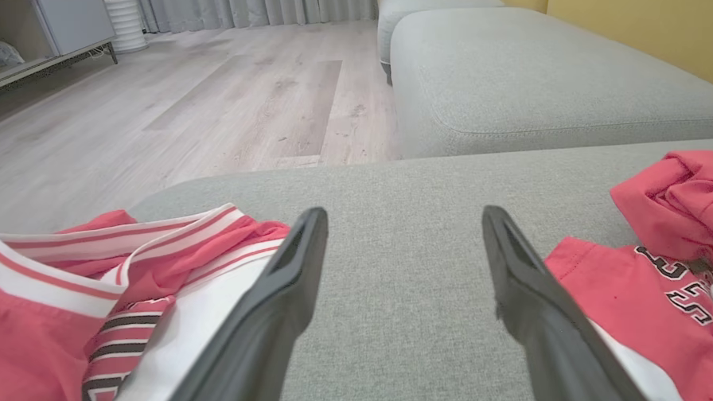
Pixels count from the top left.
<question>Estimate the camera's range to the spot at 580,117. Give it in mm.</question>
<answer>Its depth is about 553 mm.</answer>
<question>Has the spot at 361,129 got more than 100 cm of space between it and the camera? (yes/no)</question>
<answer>yes</answer>
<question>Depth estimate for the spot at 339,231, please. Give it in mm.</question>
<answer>325 mm from the camera.</answer>
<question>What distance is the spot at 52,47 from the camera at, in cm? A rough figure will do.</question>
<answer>Maybe 216 cm.</answer>
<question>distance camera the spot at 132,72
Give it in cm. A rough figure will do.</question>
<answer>242 cm.</answer>
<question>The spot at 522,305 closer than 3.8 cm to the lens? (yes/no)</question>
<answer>no</answer>
